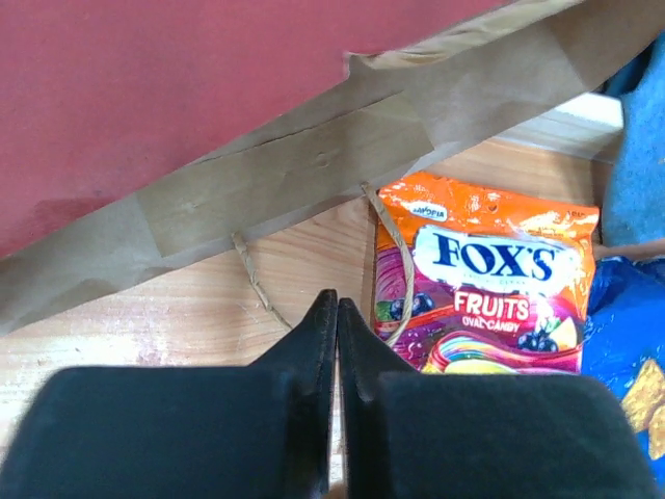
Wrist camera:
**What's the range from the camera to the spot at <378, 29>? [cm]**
24.7

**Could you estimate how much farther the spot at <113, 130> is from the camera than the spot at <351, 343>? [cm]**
10.1

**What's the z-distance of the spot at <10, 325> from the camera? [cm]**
18.0

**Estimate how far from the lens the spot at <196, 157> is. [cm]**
20.9

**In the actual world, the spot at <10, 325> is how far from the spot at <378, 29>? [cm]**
25.0

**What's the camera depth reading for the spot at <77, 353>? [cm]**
18.8

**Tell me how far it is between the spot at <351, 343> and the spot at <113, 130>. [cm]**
17.3

